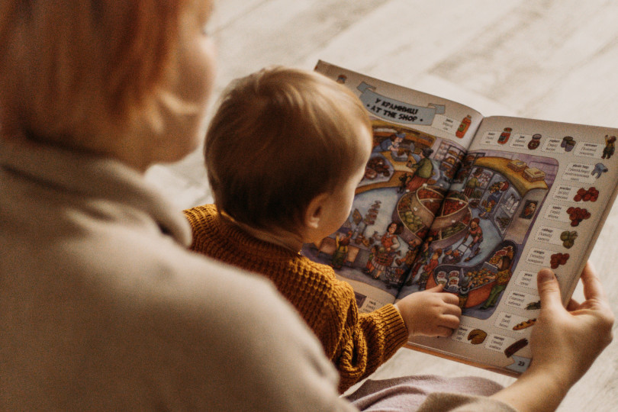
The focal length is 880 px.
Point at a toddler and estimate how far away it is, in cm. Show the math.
Position in the image: (301, 202)
Edges: (239, 78), (377, 367)
Apparent size = √((377 - 239)² + (367 - 78)²) = 320 px
Real size ≈ 31.0 cm
Depth = focal length · real size / apparent size = 880 · 31.0 / 320 = 85.2 cm
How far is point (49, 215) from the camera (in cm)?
58.7
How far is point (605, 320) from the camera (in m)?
0.881
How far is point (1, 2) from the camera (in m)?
0.596
